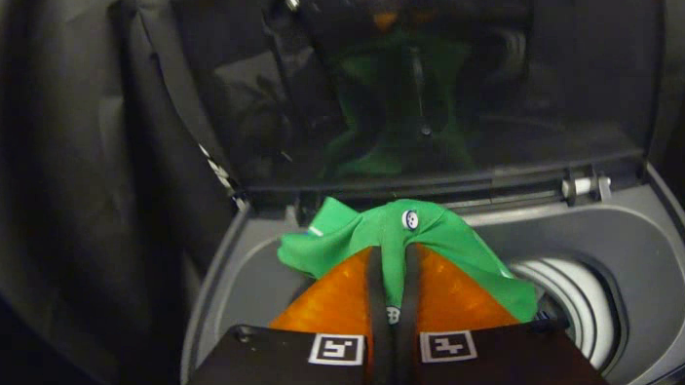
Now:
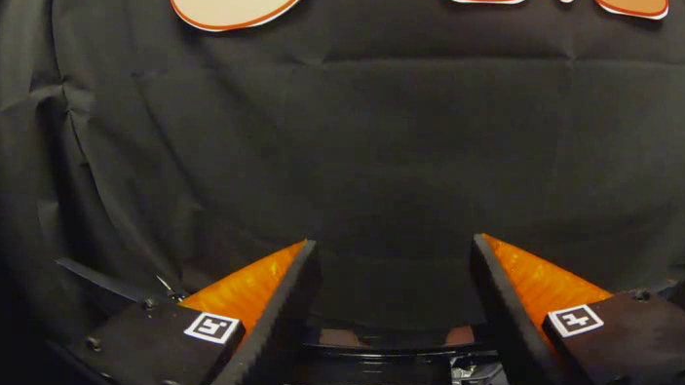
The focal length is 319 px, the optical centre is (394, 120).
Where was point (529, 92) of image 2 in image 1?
out of view
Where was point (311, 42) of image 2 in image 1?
out of view
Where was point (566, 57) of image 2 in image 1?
out of view
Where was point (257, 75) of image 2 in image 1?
out of view
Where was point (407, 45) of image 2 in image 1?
out of view
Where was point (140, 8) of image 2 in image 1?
out of view
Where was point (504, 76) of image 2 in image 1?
out of view
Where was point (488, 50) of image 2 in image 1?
out of view
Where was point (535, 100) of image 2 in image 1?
out of view
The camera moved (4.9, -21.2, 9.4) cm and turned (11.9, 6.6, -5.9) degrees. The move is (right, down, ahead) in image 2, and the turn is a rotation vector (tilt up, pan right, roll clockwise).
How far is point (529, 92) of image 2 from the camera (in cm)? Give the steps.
Same point in image 1: out of view, so can't triangulate
Estimated depth ≈ 41.1 cm
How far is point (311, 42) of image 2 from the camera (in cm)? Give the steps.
Same point in image 1: out of view, so can't triangulate
Estimated depth ≈ 41.0 cm
